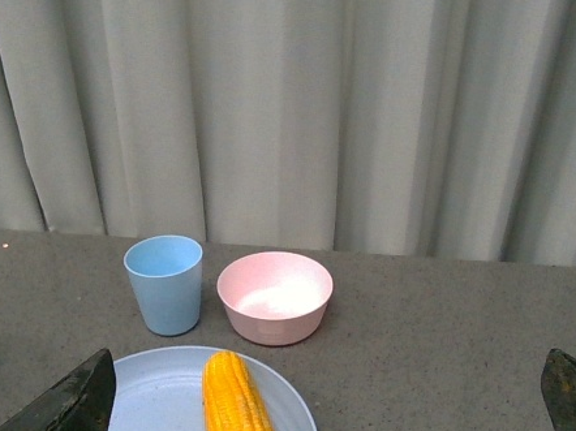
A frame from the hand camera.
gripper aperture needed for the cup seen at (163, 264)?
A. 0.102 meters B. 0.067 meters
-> B.
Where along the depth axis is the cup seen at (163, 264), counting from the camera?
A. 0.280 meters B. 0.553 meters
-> B.
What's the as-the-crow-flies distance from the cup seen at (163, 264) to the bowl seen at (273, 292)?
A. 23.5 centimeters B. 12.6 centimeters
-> B.
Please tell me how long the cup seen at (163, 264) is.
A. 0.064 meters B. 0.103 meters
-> B.
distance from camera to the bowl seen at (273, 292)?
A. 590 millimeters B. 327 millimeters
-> A.
